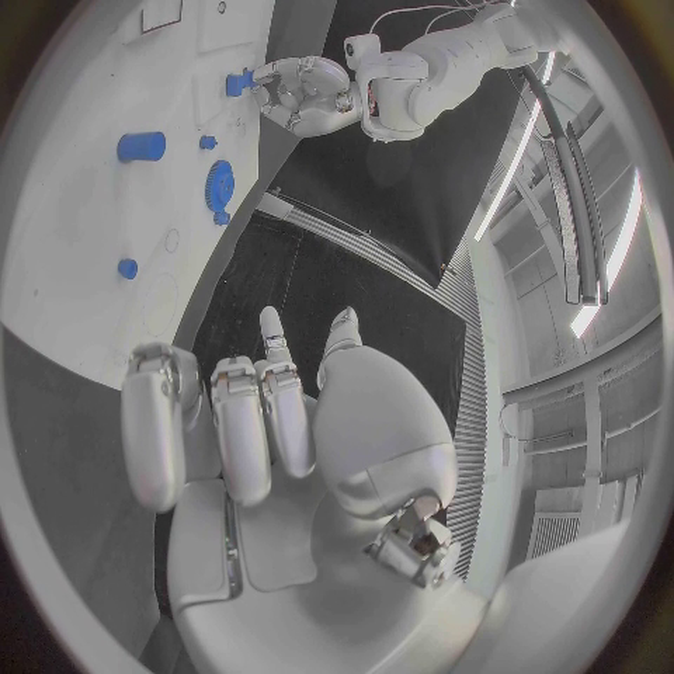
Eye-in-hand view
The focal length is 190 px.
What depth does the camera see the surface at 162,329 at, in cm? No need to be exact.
About 18cm from the camera.

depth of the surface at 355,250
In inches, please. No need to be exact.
Looks like 40in.

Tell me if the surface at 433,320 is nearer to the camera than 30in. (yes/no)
No

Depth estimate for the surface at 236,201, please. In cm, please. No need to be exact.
It's roughly 28cm from the lens.

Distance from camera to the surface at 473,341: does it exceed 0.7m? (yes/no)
Yes

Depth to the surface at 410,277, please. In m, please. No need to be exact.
Looks like 1.08m.

